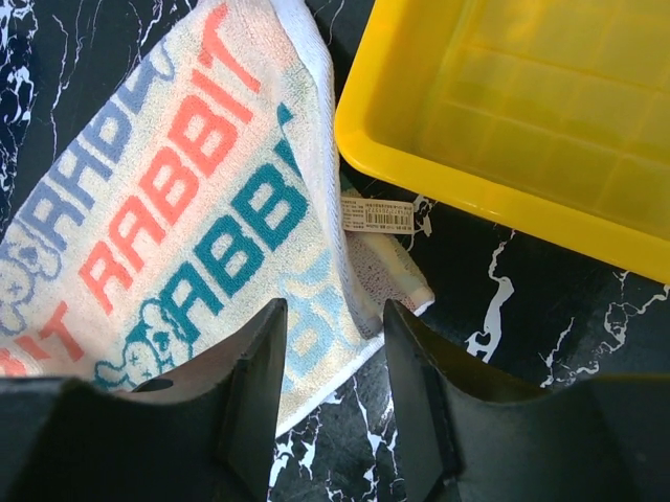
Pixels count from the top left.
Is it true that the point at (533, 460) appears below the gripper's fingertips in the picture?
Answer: Yep
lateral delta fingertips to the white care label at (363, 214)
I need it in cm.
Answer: 1.3cm right
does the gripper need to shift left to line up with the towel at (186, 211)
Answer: Yep
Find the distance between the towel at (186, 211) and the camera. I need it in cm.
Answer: Approx. 25.3cm
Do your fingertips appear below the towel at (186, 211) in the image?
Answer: Yep
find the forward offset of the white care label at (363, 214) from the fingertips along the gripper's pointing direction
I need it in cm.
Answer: Approx. 5.3cm
